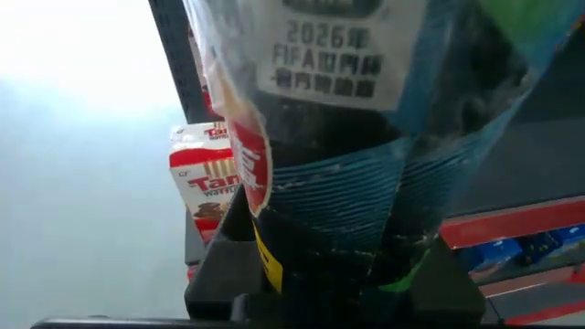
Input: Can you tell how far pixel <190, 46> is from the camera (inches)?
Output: 14.3 in
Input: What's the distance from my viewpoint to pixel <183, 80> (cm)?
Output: 40.5 cm
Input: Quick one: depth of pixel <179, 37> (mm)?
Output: 362 mm
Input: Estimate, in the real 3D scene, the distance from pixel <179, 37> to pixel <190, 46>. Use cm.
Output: 1.6 cm
